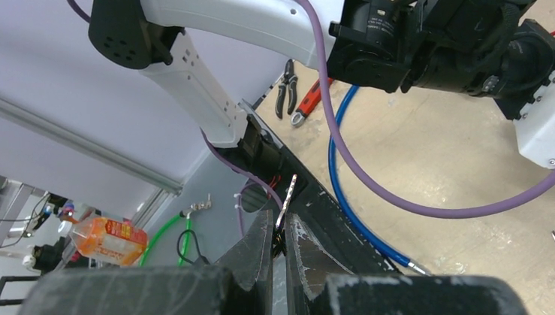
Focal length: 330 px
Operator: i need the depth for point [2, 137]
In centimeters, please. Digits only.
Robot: 79.4
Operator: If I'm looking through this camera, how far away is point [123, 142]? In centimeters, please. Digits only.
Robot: 80.4
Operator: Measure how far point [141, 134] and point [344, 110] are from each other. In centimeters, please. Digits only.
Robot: 50.4
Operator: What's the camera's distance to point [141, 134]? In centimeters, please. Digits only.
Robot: 81.0
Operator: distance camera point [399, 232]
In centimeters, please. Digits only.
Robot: 42.5
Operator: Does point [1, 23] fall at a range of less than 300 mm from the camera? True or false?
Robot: False.
